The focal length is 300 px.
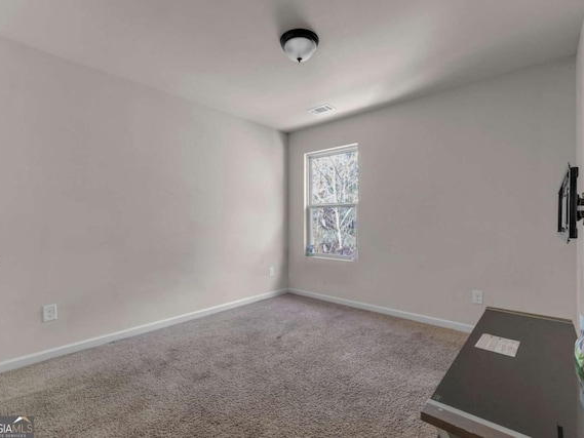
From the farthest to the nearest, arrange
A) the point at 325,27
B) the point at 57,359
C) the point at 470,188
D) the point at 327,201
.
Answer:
the point at 327,201 > the point at 470,188 > the point at 57,359 > the point at 325,27

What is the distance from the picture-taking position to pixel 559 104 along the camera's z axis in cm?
242

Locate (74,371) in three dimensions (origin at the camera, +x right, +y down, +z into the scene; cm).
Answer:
(-161, 114, 222)

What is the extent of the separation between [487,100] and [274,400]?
10.2 ft

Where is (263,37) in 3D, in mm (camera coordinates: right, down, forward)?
(-208, -1327, 2164)

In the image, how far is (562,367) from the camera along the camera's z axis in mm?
1003

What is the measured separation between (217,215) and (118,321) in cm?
148

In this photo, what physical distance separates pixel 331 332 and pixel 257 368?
0.94 m

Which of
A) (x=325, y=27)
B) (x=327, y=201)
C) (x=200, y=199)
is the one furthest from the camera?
(x=327, y=201)

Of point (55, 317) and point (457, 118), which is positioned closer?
point (55, 317)

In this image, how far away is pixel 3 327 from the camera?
7.34ft

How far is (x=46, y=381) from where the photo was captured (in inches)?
82.5

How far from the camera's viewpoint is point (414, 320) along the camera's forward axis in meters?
3.20

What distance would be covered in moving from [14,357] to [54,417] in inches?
37.5

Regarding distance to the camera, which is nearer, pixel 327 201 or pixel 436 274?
pixel 436 274

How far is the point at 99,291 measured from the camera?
2.70 metres

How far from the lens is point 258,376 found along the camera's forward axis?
213 centimetres

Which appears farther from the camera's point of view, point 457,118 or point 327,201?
point 327,201

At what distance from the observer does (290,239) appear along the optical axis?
452cm

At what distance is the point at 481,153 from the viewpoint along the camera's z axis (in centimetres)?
279

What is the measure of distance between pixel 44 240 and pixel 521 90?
4240 mm

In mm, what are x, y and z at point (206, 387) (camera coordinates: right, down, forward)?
(-575, 1139, 2008)

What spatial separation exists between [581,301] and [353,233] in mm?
2237
